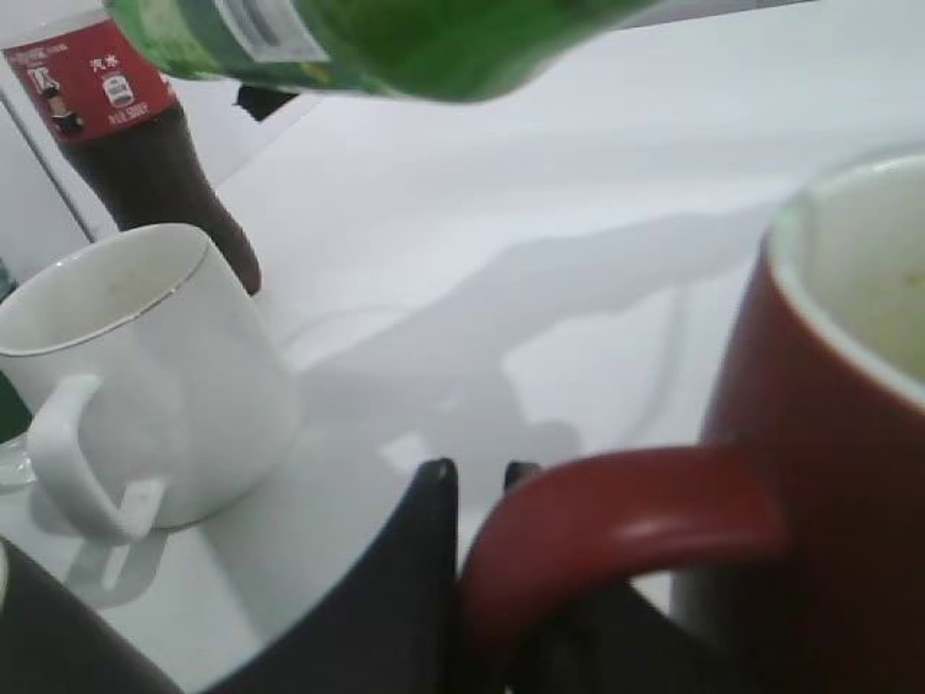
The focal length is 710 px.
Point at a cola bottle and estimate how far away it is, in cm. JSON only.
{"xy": [129, 129], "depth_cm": 33.3}
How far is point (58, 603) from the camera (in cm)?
16.3
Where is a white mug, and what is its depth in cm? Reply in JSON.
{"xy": [129, 376], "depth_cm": 23.4}
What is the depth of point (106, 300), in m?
0.29
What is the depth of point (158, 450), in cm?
24.9
